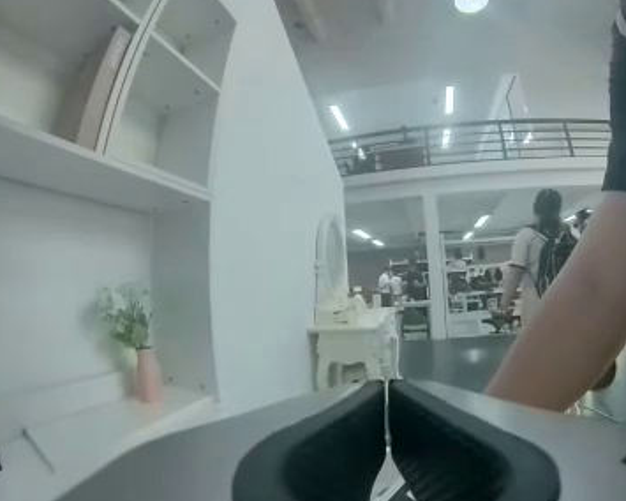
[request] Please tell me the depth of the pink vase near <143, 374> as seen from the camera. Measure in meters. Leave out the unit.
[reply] 0.57
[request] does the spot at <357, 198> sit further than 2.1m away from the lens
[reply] yep
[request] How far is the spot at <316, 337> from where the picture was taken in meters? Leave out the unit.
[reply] 1.77
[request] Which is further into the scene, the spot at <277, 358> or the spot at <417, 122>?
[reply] spot at <417, 122>
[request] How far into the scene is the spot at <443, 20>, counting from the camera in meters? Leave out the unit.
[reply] 3.37
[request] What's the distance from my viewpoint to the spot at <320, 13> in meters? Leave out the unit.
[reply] 3.87
